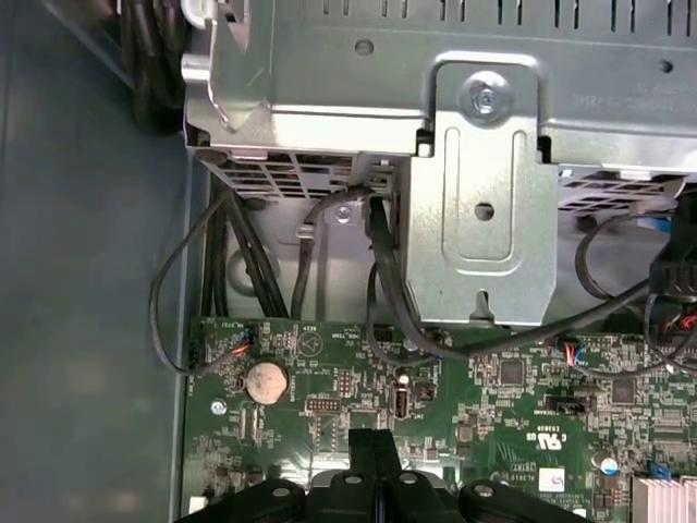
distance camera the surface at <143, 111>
Somewhere near 14.9 centimeters.
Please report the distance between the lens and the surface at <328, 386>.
It's 21.5 centimeters away.
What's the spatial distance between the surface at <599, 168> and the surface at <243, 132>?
Best guess: 11.8 centimeters.
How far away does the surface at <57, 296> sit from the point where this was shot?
11.2 centimeters.
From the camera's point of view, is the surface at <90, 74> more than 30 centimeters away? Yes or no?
no
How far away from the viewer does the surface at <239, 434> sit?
Somewhere near 21.3 centimeters.
